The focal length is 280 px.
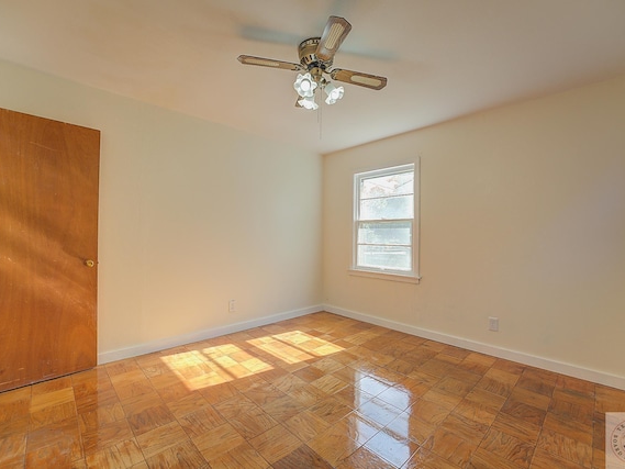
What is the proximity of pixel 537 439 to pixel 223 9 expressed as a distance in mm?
3107

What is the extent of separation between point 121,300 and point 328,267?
2691 millimetres

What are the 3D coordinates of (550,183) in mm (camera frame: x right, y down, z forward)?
(2135, -452, 2452)

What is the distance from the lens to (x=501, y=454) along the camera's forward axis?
1.51 metres

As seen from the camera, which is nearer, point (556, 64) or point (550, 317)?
point (556, 64)

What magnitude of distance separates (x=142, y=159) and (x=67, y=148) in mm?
556

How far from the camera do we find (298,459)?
1480 millimetres

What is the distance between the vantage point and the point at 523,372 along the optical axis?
240 centimetres

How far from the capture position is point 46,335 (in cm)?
222

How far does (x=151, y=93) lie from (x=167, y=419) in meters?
2.67

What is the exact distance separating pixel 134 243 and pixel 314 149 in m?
2.68

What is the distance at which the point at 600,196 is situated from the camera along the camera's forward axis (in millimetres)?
2231

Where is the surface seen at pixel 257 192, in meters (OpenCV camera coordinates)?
(-0.71, -0.54, 3.63)

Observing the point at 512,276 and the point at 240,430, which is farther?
the point at 512,276

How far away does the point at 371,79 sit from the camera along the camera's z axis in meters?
1.77

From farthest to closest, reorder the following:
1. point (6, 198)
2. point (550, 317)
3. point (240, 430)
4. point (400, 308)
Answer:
1. point (400, 308)
2. point (550, 317)
3. point (6, 198)
4. point (240, 430)

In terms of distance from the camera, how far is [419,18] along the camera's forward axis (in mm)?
1634

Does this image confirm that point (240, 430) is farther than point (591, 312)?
No

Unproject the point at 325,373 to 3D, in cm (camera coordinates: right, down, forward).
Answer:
(12, 121, 241)

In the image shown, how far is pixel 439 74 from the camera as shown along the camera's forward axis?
2.17 m

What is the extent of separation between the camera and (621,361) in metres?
2.14

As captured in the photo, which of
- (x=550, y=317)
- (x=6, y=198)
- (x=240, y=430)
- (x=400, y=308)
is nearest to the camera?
(x=240, y=430)

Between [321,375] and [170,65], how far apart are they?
9.10 feet
